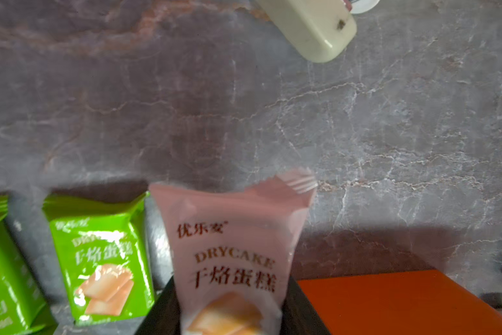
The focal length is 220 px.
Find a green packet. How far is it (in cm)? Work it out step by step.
Location: (96, 230)
Edges: (95, 201), (103, 322)
Size in pixels = √((103 − 95)² + (322 − 201)²) = 121 px
True size ≈ 6.8 cm
Distance from the camera = focal length × true size ÷ size in pixels = 220 × 6.8 ÷ 121 = 12.4 cm
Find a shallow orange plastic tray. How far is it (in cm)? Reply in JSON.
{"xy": [405, 313], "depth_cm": 15.2}
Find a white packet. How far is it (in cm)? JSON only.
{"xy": [232, 235], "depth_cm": 7.1}
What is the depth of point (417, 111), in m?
0.155
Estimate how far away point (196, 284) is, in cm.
7.5
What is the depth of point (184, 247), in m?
0.071
